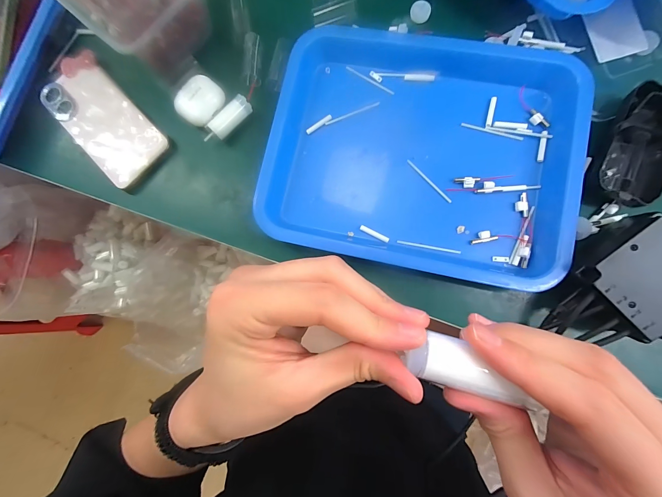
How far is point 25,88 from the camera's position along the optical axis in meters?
0.336

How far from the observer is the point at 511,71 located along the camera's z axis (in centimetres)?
28.2

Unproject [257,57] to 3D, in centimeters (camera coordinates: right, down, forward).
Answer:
(-8.0, -20.8, 31.5)

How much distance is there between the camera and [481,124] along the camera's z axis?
292mm

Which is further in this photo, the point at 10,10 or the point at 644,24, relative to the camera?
the point at 10,10

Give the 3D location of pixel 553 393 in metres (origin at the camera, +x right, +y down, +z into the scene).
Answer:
(0.076, 0.050, 0.099)

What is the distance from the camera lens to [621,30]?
0.922 ft

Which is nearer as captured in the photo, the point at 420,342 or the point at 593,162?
the point at 420,342

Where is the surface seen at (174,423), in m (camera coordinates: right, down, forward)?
(-0.088, 0.098, 0.163)

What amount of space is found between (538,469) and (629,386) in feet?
0.159

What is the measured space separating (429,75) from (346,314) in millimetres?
294

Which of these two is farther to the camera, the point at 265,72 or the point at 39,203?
the point at 39,203

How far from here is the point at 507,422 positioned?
119mm

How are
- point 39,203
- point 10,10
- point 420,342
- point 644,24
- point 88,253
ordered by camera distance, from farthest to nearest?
point 88,253 > point 39,203 > point 10,10 > point 644,24 > point 420,342

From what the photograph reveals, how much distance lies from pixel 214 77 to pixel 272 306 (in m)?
0.309

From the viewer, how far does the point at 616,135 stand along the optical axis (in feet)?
0.874

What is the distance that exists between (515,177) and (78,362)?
1.513 meters

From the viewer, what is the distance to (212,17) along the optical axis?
32.3 cm

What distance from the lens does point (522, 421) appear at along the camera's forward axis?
0.391ft

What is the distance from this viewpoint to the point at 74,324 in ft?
3.268

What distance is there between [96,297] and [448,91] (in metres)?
0.736

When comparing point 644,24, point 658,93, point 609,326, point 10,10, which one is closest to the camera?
point 609,326

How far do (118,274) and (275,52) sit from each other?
2.147ft
